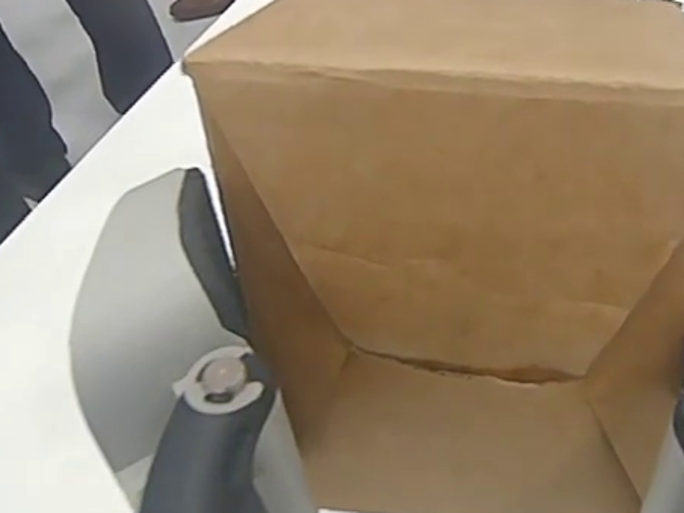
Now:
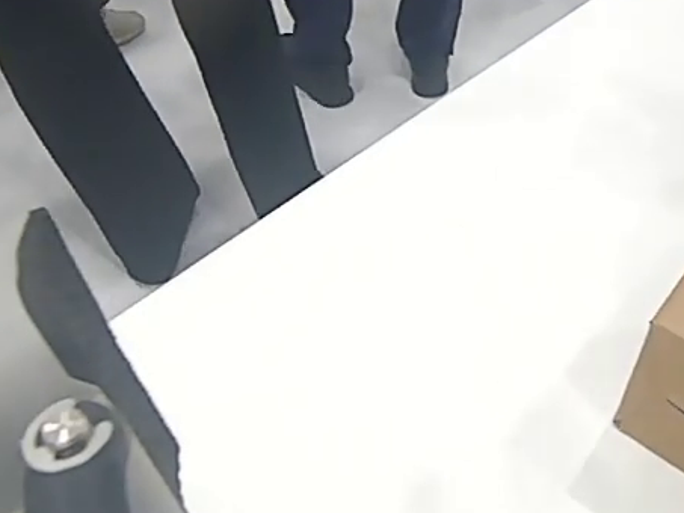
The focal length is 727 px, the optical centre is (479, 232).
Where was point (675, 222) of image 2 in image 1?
hidden
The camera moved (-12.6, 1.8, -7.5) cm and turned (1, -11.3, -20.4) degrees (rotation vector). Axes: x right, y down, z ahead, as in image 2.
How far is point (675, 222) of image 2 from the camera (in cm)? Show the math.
In image 1: hidden, so can't triangulate
Estimated depth ≈ 47.5 cm
